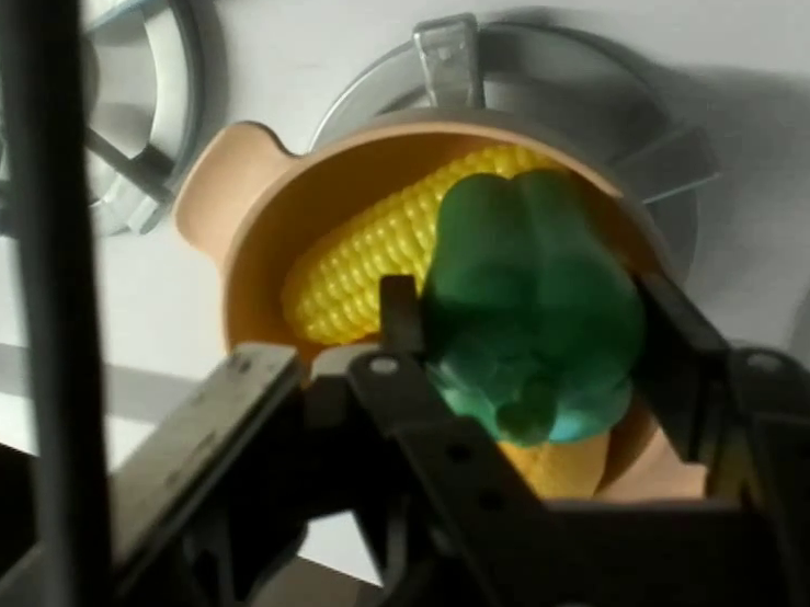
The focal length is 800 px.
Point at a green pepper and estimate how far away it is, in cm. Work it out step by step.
Pixel: (529, 298)
Opposite edges: (423, 315), (639, 301)
Size in the image = √((639 - 423)² + (315 - 301)²) = 216 px
True size ≈ 4.1 cm
Depth = focal length × true size / size in the image = 800 × 4.1 / 216 = 15.2 cm
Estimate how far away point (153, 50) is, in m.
0.263
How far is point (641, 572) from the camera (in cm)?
8.6
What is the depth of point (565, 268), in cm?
15.3
